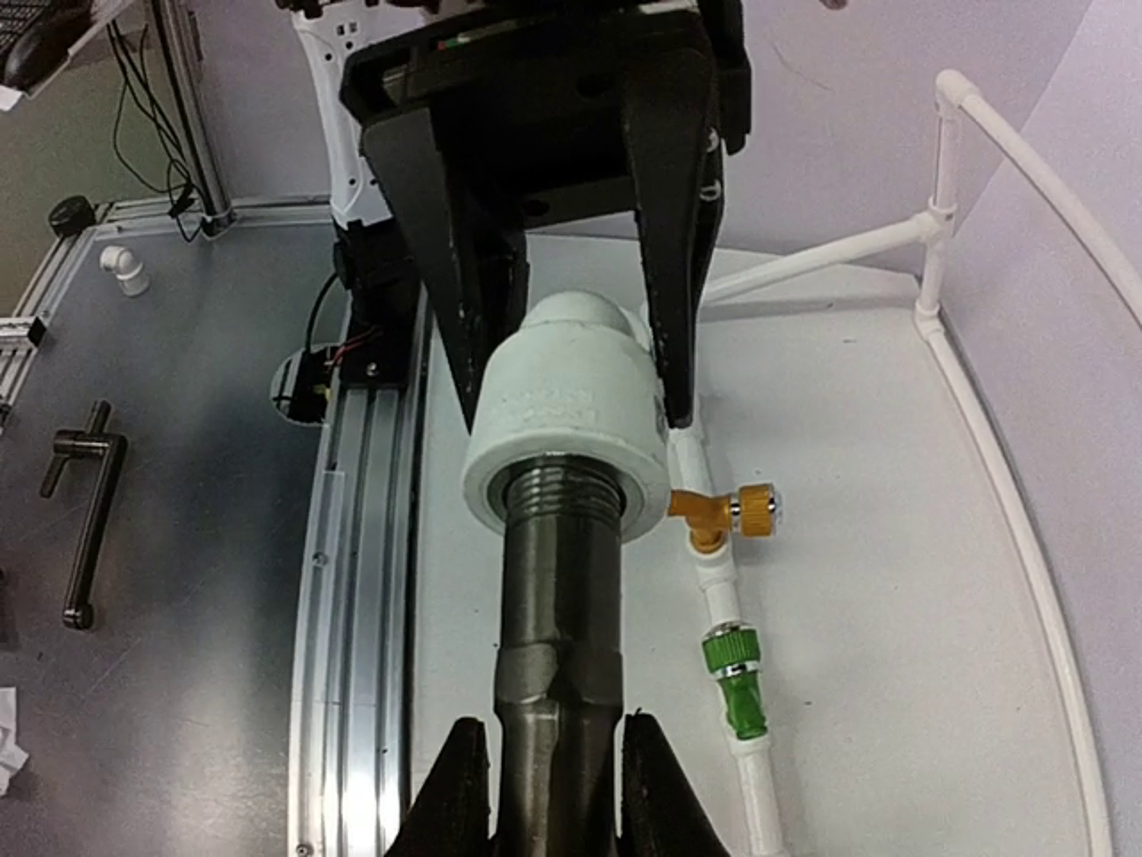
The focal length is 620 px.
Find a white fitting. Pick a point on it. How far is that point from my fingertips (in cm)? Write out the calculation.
Where the fingertips would meet: pixel (571, 737), depth ≈ 9.4 cm
White fitting: pixel (573, 388), depth ≈ 10.4 cm
Forward = object depth - fingertip depth = 10.4 - 9.4 = 1.0 cm
Right of the fingertips ≈ 0.0 cm
Down from the fingertips ≈ -5.8 cm
Straight-line distance = sqrt(forward^2 + right^2 + down^2) = sqrt(1.0^2 + 0.0^2 + (-5.8)^2) = 5.9 cm
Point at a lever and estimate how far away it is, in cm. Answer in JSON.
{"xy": [93, 441], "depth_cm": 48.8}
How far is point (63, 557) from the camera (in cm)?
44.7
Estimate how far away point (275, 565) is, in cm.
48.3
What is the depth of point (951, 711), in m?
0.48
